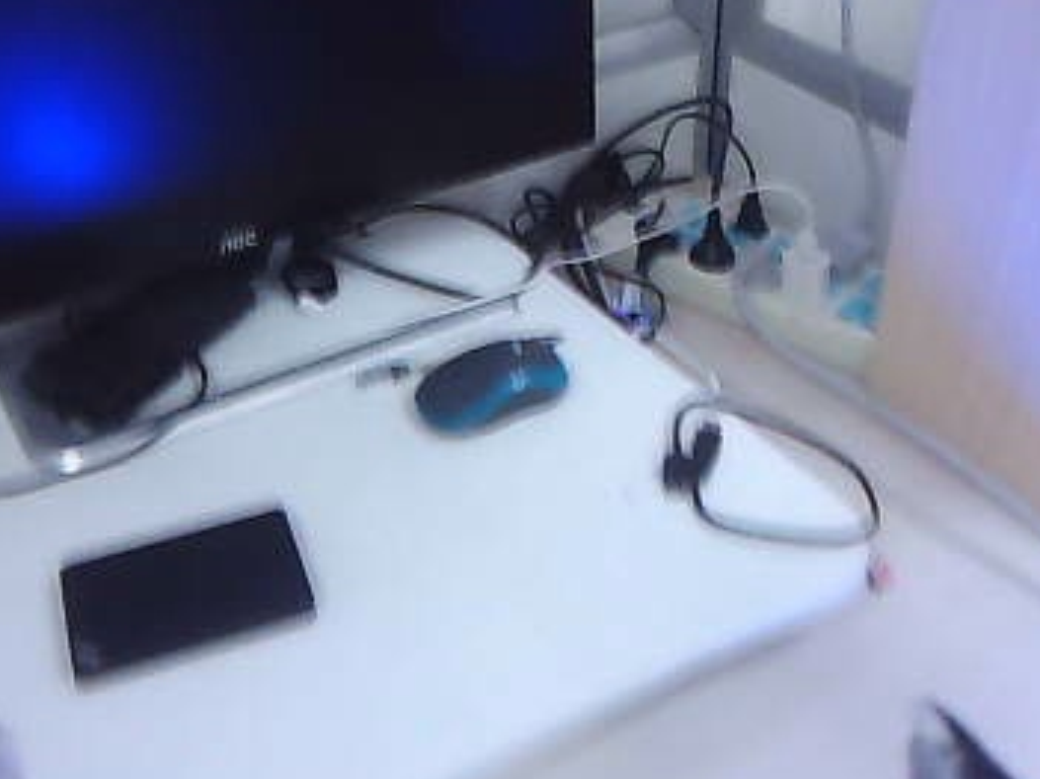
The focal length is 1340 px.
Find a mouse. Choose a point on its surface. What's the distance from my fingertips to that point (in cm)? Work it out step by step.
Where the fingertips would meet: pixel (450, 741), depth ≈ 9.5 cm
Mouse: pixel (508, 377), depth ≈ 82.4 cm
Forward = object depth − fingertip depth = 82.4 − 9.5 = 72.9 cm
Right of the fingertips ≈ -3.6 cm
Down from the fingertips ≈ 7.0 cm
Total distance = √(forward² + right² + down²) = √(72.9² + (-3.6)² + 7.0²) = 73.3 cm
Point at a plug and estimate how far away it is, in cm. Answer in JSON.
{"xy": [712, 256], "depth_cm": 103.5}
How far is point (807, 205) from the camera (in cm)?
102.0
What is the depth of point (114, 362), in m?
0.82
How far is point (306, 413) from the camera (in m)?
0.83
